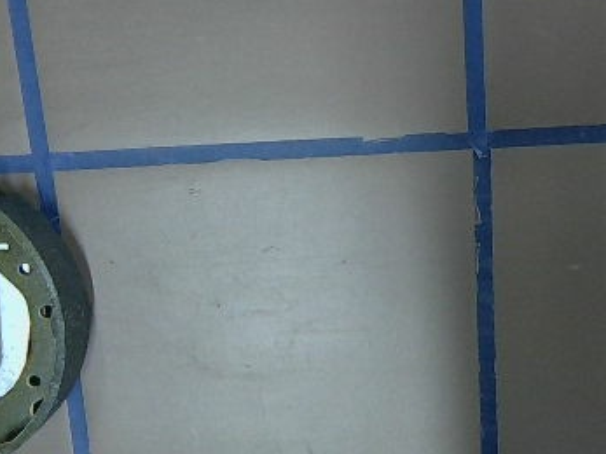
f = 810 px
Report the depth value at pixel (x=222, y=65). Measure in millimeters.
441 millimeters
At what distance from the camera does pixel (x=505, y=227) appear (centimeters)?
44.2 centimeters
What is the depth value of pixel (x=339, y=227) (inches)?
17.8 inches
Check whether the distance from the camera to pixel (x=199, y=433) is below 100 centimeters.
yes
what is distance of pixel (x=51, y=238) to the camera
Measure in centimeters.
46.1 centimeters
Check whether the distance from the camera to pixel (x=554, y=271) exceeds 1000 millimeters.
no
